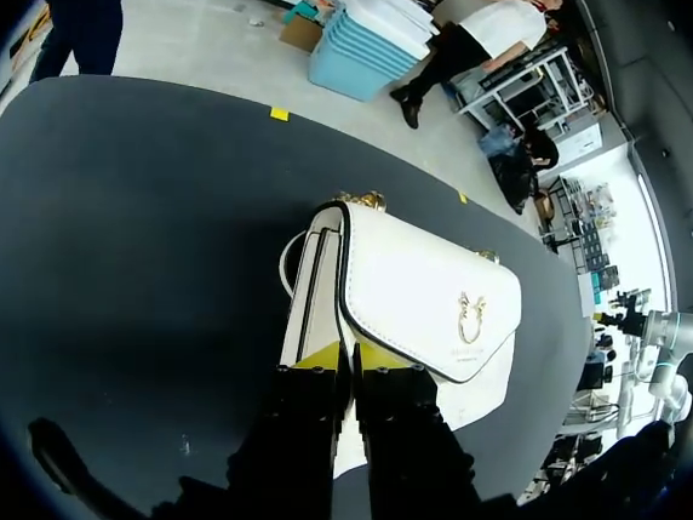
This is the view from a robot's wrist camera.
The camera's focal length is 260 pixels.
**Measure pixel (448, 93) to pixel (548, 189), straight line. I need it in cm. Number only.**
327.5

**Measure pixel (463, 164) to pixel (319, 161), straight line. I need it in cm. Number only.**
255.3

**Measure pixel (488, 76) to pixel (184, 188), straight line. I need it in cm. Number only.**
348.2

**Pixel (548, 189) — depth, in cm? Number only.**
408.1

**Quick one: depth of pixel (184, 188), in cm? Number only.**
14.0

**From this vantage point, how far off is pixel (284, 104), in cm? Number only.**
117.4

